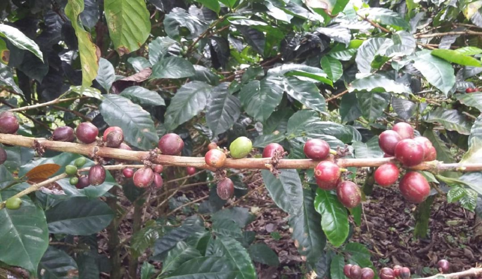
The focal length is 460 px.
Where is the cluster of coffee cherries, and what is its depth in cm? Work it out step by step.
Position in the image: (408, 157)
Edges: (399, 122), (411, 201)
Span in the image = sqrt((411 - 399)**2 + (201 - 122)**2) = 80 px
Physical span ~ 3.5 cm
Depth = focal length * physical span / span in the image = 460 * 3.5 / 80 = 20.1 cm
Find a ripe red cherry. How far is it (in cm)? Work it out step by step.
Position in the image: (414, 187)
Edges: (405, 174), (424, 200)
Span in the image = sqrt((424 - 405)**2 + (200 - 174)**2) = 32 px
Physical span ~ 1.4 cm
Depth = focal length * physical span / span in the image = 460 * 1.4 / 32 = 20.1 cm
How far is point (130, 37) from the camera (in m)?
0.275
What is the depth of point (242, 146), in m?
0.214
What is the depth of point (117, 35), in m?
0.270
